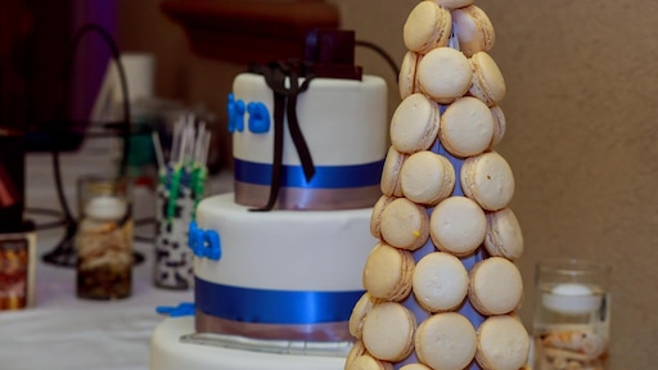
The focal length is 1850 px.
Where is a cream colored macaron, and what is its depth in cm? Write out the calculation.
Location: (458, 226)
Edge pixels: (451, 197), (463, 256)
Size in pixels = sqrt((463 - 451)**2 + (256 - 197)**2) = 60 px
Actual size ~ 4.7 cm
Depth = focal length * actual size / size in pixels = 1850 * 4.7 / 60 = 144.9 cm
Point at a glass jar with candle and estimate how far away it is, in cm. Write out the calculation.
Location: (104, 238)
Edge pixels: (104, 176), (104, 298)
Size in pixels = 298 - 176 = 122 px
Actual size ~ 14.2 cm
Depth = focal length * actual size / size in pixels = 1850 * 14.2 / 122 = 215.3 cm
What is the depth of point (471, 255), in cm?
145.7
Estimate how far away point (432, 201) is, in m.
1.45
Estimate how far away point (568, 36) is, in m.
1.89
